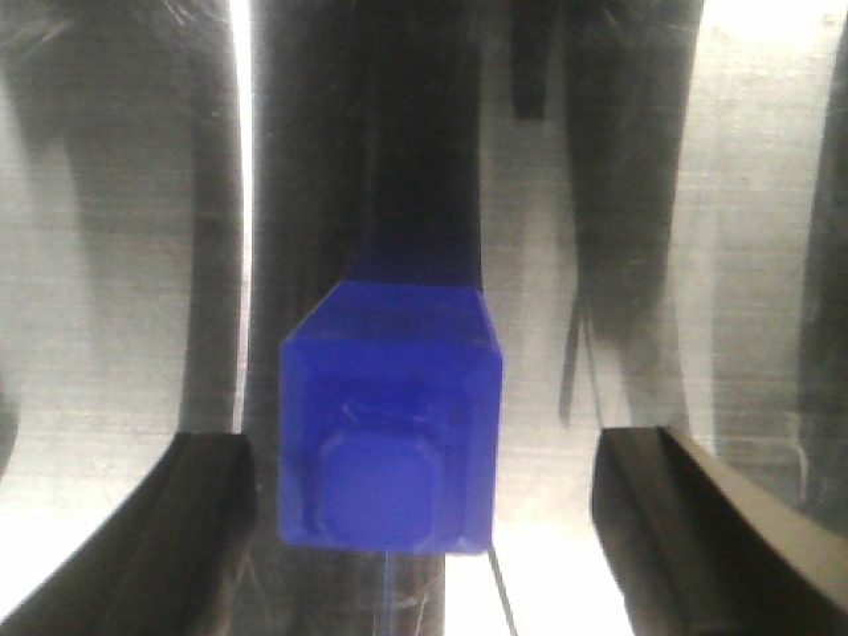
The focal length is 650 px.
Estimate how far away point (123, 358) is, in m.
0.21
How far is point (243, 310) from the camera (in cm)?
20.6
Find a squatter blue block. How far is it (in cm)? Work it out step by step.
Pixel: (390, 378)
Edges: (281, 412), (497, 421)
Span in pixels = √((497 - 281)² + (421 - 412)²) = 216 px
Real span ≈ 4.3 cm
Depth = focal length × real span / span in pixels = 650 × 4.3 / 216 = 12.9 cm
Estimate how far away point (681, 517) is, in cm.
8.9
